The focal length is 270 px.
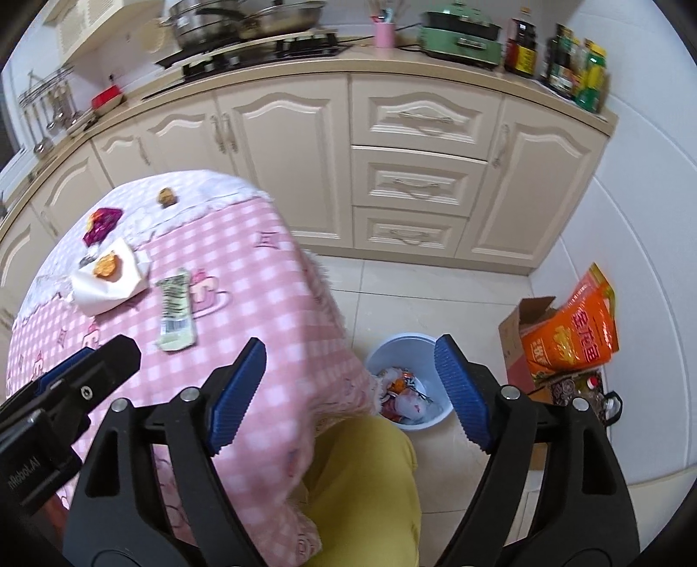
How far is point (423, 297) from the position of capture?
1037 millimetres

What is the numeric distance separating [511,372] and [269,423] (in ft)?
2.997

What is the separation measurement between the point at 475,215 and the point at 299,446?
894 mm

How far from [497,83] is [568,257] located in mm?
673

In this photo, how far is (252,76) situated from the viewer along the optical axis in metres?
0.560

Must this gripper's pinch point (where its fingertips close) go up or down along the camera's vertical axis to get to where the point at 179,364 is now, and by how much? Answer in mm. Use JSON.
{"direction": "down", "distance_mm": 37}

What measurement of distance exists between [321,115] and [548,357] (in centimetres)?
100.3

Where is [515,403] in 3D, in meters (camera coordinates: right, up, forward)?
(0.052, -0.042, 0.065)

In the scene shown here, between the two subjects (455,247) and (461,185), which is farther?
(455,247)

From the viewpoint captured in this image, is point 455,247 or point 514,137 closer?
point 514,137

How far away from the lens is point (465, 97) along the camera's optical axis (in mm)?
546

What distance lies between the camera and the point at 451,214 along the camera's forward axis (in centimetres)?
86.6

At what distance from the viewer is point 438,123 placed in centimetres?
62.5

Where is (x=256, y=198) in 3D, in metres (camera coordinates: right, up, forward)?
(-0.107, 0.080, 0.287)

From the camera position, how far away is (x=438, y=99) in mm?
569

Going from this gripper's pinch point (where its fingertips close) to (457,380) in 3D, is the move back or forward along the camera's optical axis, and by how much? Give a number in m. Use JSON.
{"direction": "back", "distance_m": 0.040}

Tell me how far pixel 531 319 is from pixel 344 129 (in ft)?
3.107

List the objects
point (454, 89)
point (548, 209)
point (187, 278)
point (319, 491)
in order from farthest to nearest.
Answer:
point (548, 209), point (454, 89), point (319, 491), point (187, 278)

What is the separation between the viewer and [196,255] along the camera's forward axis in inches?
9.28

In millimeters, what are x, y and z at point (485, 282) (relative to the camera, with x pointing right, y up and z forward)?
(584, -61, 1062)

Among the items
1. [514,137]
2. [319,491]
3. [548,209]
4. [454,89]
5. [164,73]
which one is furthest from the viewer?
[164,73]

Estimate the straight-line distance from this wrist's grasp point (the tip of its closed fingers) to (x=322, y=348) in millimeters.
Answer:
91

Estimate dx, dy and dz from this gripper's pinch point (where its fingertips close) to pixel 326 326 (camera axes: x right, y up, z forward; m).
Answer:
(-0.022, -0.014, 0.104)

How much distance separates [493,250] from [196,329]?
41.54 inches

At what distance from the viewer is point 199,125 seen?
69.1cm

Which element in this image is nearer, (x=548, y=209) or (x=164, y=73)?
(x=548, y=209)

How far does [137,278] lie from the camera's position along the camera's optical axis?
0.200m
